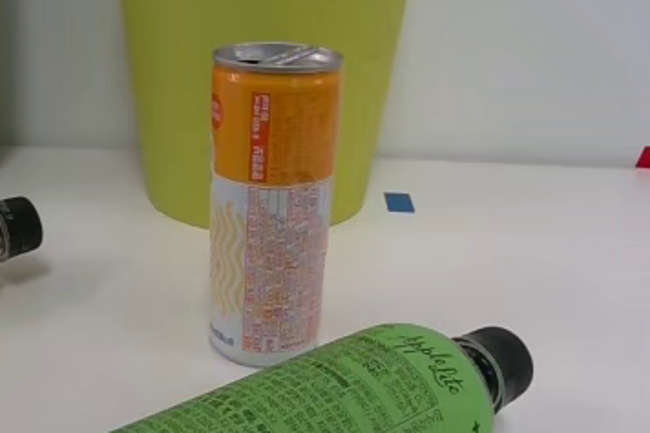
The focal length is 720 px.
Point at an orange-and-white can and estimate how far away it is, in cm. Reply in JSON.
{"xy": [272, 125], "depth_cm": 26.9}
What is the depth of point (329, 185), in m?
0.295
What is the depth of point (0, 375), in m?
0.319
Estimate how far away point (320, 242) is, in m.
0.306
